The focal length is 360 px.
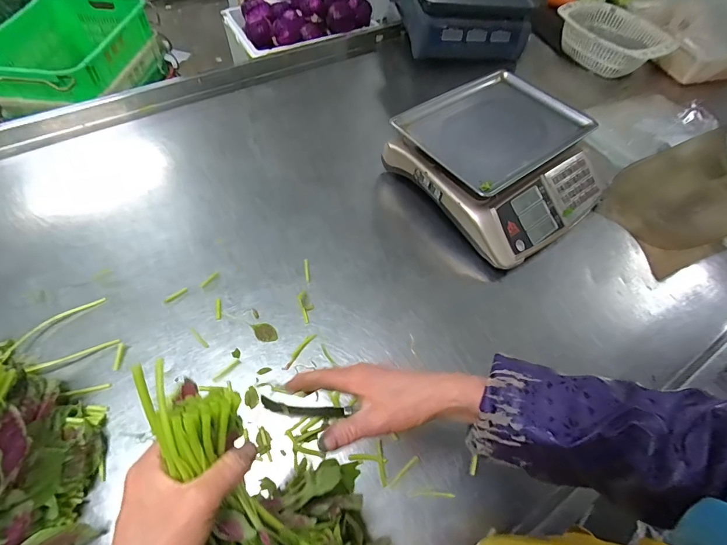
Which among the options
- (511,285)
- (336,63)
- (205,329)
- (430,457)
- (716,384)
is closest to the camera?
(430,457)

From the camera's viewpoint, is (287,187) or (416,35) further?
(416,35)

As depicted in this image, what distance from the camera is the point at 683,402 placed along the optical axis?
290mm

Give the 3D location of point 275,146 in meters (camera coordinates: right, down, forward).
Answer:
(-0.188, -0.269, 0.772)

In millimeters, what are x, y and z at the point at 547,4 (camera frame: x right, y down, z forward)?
(610, -889, 1204)

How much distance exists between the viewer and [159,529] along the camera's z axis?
204 mm

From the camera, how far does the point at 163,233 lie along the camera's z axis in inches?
25.49

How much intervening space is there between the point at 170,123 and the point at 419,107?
0.551 m

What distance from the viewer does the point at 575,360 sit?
58.8 cm

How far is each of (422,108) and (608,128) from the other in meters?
0.461

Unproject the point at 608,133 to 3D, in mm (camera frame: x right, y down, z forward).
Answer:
(573, -326, 848)

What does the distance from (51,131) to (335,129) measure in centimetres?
61.7

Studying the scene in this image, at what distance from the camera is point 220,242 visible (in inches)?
25.48

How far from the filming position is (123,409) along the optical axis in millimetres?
504

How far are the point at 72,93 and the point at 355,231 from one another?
1.216 m

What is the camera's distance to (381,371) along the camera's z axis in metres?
0.322

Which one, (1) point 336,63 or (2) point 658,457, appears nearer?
(2) point 658,457

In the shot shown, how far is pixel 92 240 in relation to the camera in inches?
25.02

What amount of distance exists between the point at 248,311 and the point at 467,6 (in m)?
1.066

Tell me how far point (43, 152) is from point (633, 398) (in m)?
1.054

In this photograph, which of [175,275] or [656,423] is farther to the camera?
[175,275]

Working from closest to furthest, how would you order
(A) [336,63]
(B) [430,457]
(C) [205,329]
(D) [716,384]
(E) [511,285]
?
1. (B) [430,457]
2. (C) [205,329]
3. (E) [511,285]
4. (A) [336,63]
5. (D) [716,384]

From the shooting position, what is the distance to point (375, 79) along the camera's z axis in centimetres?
94.0
